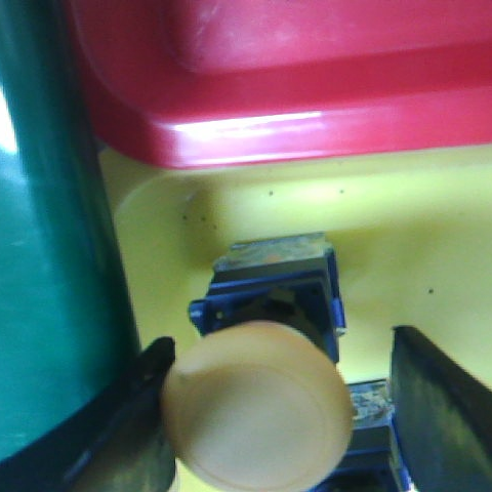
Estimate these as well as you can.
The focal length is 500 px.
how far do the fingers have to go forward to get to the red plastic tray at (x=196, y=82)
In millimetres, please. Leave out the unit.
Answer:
55
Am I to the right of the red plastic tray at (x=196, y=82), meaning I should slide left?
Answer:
Yes
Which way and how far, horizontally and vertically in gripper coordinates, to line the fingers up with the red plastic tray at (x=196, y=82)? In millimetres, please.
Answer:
left 28, up 60
